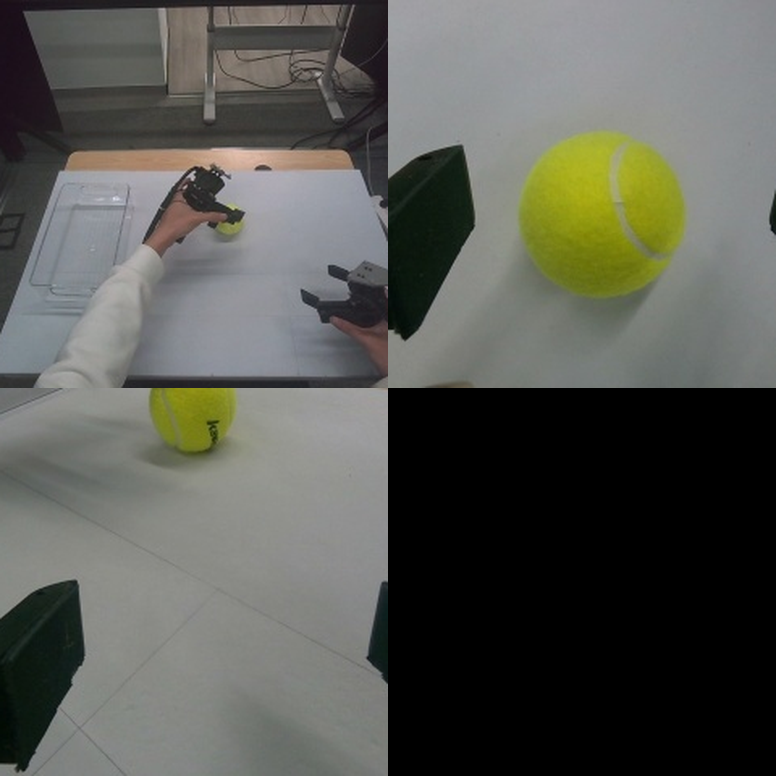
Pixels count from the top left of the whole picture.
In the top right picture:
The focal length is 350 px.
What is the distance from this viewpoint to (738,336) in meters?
0.164

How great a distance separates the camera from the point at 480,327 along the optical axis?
0.511ft

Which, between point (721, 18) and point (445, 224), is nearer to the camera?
point (445, 224)

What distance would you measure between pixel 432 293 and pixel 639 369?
0.111 metres

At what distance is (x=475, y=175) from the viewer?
178mm

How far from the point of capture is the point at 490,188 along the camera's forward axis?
0.580ft

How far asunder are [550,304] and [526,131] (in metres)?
0.090

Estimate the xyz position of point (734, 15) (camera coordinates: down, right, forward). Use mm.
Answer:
(-123, 105, 234)

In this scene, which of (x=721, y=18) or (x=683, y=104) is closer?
(x=683, y=104)

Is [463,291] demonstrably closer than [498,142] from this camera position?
Yes

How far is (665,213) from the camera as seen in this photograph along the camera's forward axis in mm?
120

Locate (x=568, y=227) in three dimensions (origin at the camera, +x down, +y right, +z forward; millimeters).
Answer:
(11, -4, 114)

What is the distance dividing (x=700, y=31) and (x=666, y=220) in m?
0.164

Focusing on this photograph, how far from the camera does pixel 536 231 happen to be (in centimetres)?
12.2

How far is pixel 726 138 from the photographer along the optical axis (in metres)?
0.200

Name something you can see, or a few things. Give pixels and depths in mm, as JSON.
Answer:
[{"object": "untouched tennis ball", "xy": [603, 213], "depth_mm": 112}]

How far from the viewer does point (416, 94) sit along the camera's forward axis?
19.0 centimetres

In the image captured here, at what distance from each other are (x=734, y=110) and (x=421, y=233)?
19.1cm
